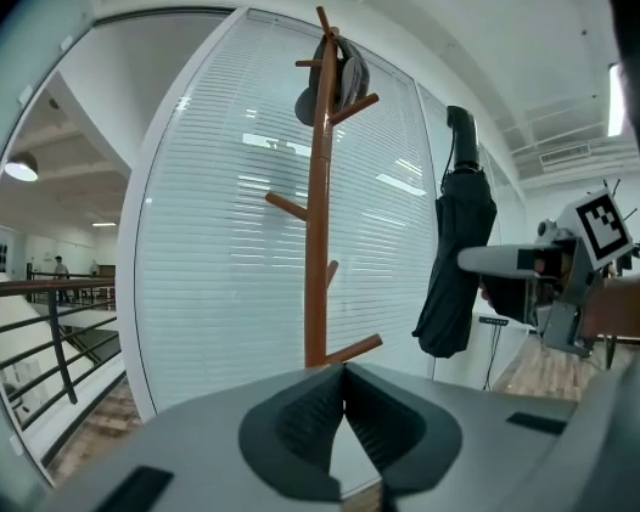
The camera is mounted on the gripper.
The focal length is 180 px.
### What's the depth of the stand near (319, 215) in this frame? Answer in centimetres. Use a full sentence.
The distance between the lens and the stand near (319, 215) is 25.1 cm.

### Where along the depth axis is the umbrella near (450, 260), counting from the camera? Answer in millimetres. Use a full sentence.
The umbrella near (450, 260) appears at a camera distance of 171 mm.

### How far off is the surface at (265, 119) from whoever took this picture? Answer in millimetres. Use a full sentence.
The surface at (265, 119) lies at roughly 491 mm from the camera.

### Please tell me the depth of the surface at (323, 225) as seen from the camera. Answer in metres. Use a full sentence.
Seen from the camera, the surface at (323, 225) lies at a depth of 0.250 m.

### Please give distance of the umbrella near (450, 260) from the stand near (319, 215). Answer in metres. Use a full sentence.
A straight line from the umbrella near (450, 260) to the stand near (319, 215) would be 0.174 m long.

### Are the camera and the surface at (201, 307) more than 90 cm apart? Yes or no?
no

